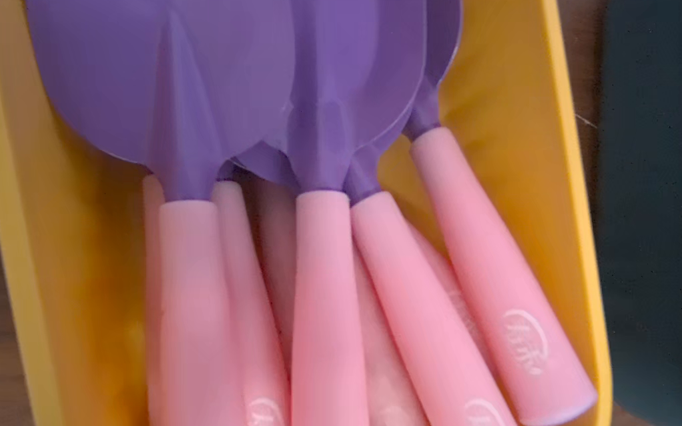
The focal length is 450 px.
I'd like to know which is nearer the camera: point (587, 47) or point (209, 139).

Point (209, 139).

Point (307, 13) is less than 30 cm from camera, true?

Yep.

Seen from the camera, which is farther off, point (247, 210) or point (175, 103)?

Point (247, 210).

